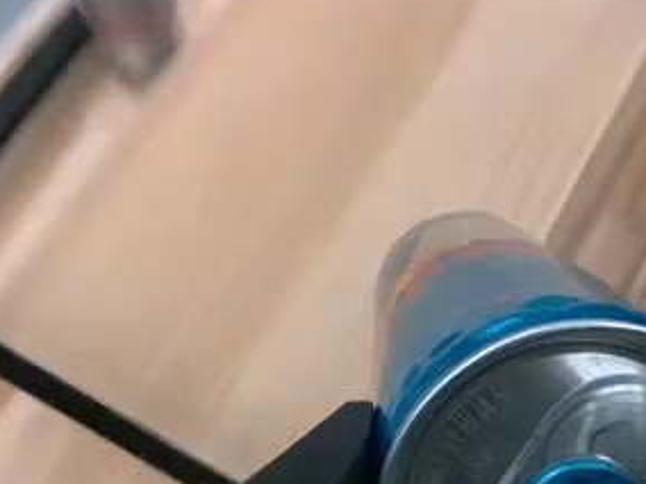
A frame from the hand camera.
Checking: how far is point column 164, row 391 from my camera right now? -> 0.324 m
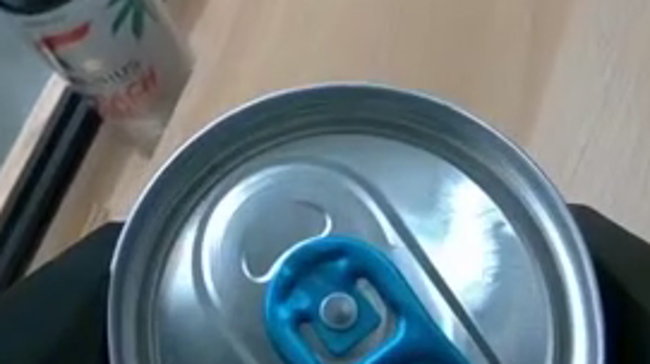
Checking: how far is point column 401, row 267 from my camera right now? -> 0.089 m
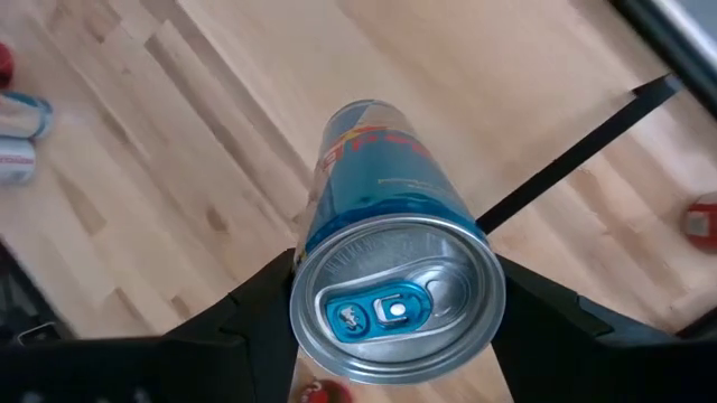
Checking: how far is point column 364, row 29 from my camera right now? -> 0.251 m
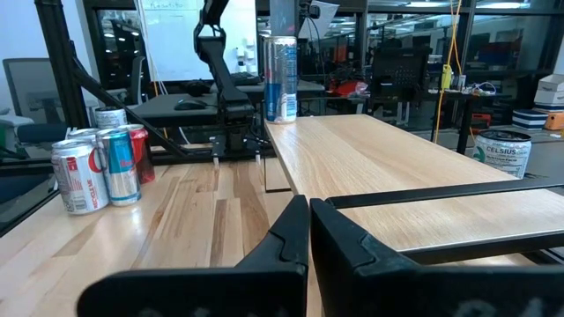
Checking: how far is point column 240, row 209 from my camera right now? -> 0.512 m
